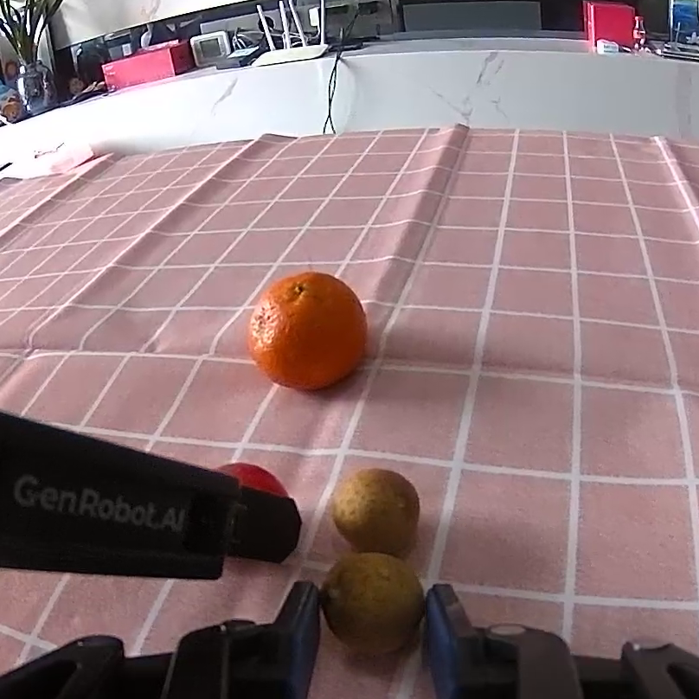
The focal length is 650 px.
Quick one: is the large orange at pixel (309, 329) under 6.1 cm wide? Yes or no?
yes
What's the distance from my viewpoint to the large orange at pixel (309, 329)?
approx. 22.9 cm
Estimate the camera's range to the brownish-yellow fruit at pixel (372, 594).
approx. 14.0 cm
